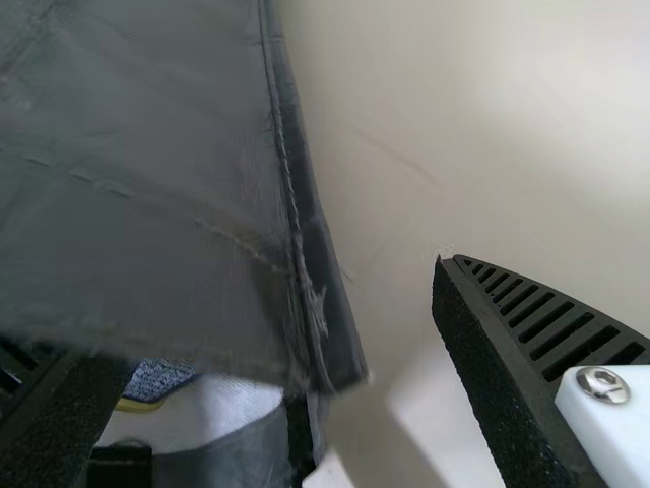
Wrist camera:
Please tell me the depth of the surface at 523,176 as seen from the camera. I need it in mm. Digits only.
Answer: 131
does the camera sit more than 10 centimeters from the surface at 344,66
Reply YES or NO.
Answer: YES
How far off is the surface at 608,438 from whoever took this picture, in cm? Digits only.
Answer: 5
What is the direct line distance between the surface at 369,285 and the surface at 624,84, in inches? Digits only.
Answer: 4
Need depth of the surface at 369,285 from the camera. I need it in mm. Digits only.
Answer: 158
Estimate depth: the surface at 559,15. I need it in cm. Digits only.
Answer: 14
